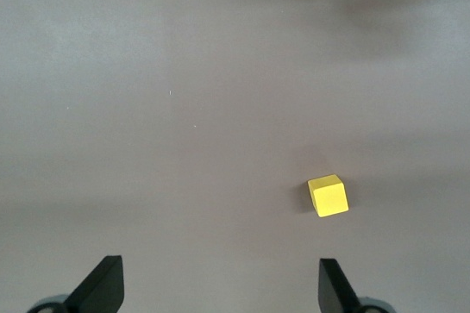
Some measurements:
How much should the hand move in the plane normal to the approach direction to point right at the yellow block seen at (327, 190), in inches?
right 5.6 inches; down 2.2 inches

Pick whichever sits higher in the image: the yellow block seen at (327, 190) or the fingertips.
the yellow block seen at (327, 190)

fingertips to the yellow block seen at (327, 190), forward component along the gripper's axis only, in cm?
approximately 36.3 centimetres

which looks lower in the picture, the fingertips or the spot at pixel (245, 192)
the fingertips

